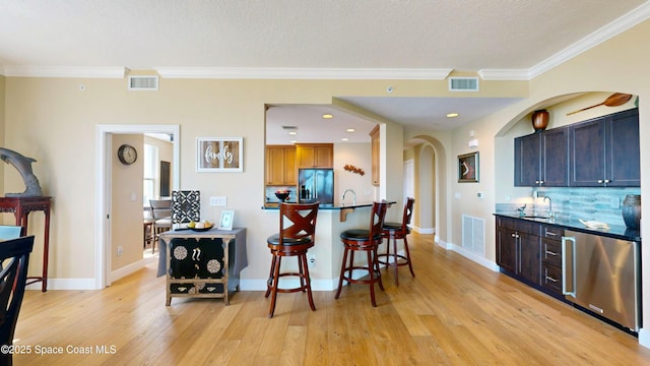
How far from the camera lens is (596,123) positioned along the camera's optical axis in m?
2.82

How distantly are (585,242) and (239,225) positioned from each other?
3593 mm

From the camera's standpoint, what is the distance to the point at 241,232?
10.1ft

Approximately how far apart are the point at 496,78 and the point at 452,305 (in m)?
2.74

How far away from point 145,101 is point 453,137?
5.08m

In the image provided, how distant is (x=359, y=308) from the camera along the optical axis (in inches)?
109

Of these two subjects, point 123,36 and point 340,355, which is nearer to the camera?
point 340,355

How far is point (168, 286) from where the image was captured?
2834 millimetres

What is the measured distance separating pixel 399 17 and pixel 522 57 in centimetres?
172

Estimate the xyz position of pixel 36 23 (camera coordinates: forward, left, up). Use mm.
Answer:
(2400, 2529, 1391)

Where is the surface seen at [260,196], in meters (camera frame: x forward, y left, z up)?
(3.30, 0.78, -0.17)

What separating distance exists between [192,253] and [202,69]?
2.12 m

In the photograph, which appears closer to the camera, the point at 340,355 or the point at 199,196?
the point at 340,355

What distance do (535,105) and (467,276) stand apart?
7.73ft

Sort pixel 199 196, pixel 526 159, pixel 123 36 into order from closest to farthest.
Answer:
1. pixel 123 36
2. pixel 199 196
3. pixel 526 159

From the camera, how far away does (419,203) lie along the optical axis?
715 cm

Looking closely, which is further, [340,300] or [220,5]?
[340,300]

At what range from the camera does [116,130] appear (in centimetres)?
330

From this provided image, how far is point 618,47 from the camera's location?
2.41 meters

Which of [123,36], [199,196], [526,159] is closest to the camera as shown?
[123,36]

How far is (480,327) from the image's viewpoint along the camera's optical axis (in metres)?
2.41

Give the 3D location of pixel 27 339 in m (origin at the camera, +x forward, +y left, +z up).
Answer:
(2.22, 2.41, -1.26)

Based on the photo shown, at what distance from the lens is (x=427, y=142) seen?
21.4ft
